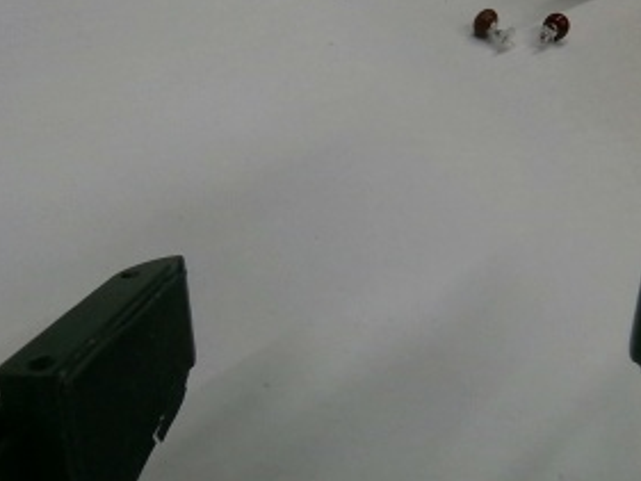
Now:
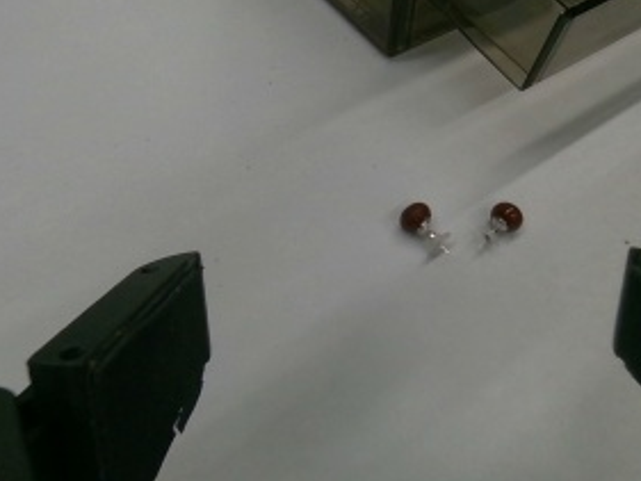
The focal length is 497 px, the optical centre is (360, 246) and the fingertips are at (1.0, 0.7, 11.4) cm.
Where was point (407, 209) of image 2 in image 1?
[478, 14]
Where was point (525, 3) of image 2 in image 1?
out of view
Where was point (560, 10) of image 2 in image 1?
out of view
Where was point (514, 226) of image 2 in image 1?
[563, 33]
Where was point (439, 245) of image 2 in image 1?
[505, 41]
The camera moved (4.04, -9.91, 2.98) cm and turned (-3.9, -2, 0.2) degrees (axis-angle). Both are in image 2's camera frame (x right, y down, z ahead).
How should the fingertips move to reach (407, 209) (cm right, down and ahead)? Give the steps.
Match in image 1: (478, 14)
Lens distortion: small
With the camera's turn undone = (478, 14) rotated by (3.9, 2, -0.2) degrees = (500, -31)
Disparity in y = -31 − 209 = -240 px
Pixels from centre = -31 − 246 = -277 px
Depth = (focal length × move down − pixels from centre × move ahead) ÷ disparity = (497 × (-9.91) − (-277) × 2.98) ÷ (-240) = (-4925.27 − (-825.46)) ÷ (-240) = -4099.81 ÷ (-240) = 17.1 cm
Right of the camera = (x − centre x) × depth ÷ focal length = (407 − 360) × 17.1 ÷ 497 = 1.6 cm
Down from the camera = (y − centre y) × depth ÷ focal length = (209 − 246) × 17.1 ÷ 497 = -1.3 cm
Offset = (right, down, depth) − fingertips = (1.6, -1.3, 17.1) − (1.0, 0.7, 11.4) = (0.6, -2.0, 5.7) cm
If I closed now, would that point be between the fingertips? no
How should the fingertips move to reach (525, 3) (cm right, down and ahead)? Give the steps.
Match in image 1: out of view, so can't triangulate
Depth by eye ≈ 15.1 cm
Right of the camera = (x − centre x) × depth ÷ focal length = (525 − 360) × 15.1 ÷ 497 = 5.0 cm
Down from the camera = (y − centre y) × depth ÷ focal length = (3 − 246) × 15.1 ÷ 497 = -7.4 cm
Offset = (right, down, depth) − fingertips = (5.0, -7.4, 15.1) − (1.0, 0.7, 11.4) = (4.0, -8.1, 3.7) cm
If I closed now, would that point be between the fingertips? no
